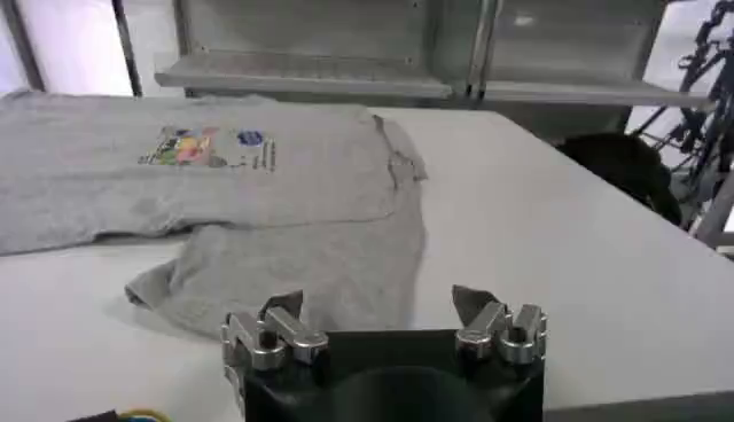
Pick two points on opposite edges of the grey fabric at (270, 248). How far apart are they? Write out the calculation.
Real size ~ 18.8 cm
Endpoints: (181, 252), (422, 242)
Size in pixels = sqrt((422 - 181)**2 + (252 - 242)**2) = 241 px
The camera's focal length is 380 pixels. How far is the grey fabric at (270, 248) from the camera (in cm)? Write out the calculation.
Depth = focal length * real size / size in pixels = 380 * 18.8 / 241 = 29.6 cm
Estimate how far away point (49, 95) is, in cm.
60.8
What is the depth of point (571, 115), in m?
1.699
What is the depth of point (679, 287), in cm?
29.3
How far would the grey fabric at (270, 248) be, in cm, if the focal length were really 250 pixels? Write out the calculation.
Depth = focal length * real size / size in pixels = 250 * 18.8 / 241 = 19.5 cm
